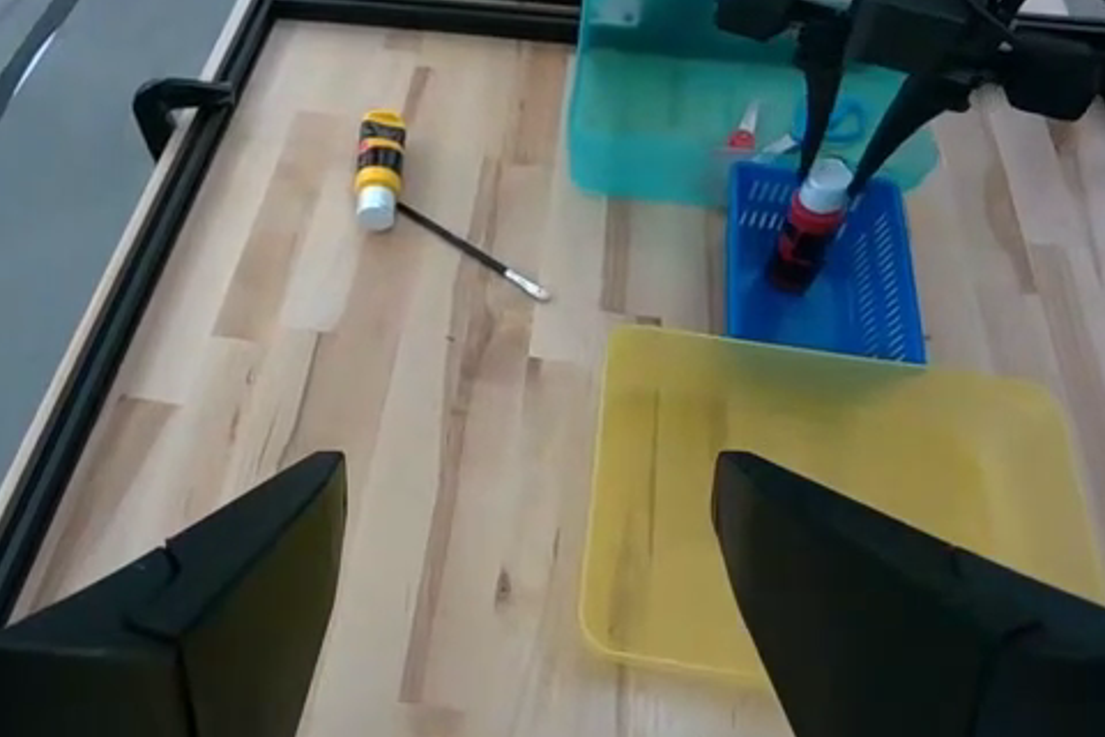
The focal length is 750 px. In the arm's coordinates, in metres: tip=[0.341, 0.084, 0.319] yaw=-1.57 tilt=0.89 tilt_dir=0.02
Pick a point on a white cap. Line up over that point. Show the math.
White cap: at (825, 185)
Where the gripper would land: (503, 708)
Error right in the image ≈ 0.202 m
Error up in the image ≈ 0.281 m
Image right, in the arm's axes = (cos(yaw), sin(yaw)) = (cos(-1.57), sin(-1.57)) = (0.001, -1.000)
Image up, in the arm's axes = (-sin(yaw), cos(yaw)) = (1.000, 0.001)
Move = error right · image right + error up · image up = 0.202 · (0.001, -1.000) + 0.281 · (1.000, 0.001) = (0.281, -0.202) m
New position = tip + move = (0.341, 0.084) + (0.281, -0.202) = (0.622, -0.118) m
Distance to move = √(0.281² + (-0.202)²) = 0.346 m
Lined up before the move (within 0.02 m)? 0.346 ≥ 0.02, so no
